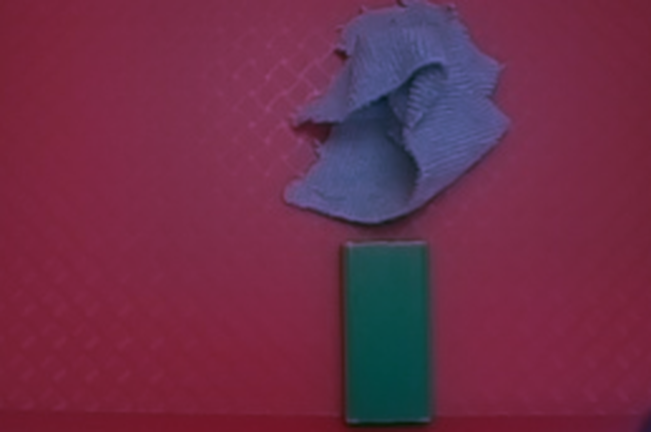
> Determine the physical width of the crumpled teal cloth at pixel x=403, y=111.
Somewhere near 5.8 cm.
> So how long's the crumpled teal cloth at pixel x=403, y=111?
Best guess, 8.2 cm.
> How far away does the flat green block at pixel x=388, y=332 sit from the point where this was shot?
Its depth is about 27.9 cm.
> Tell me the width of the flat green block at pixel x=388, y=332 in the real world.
I'd estimate 3.0 cm.
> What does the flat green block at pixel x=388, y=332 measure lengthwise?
6.1 cm end to end.
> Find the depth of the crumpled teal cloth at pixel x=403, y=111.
Maybe 27.7 cm.
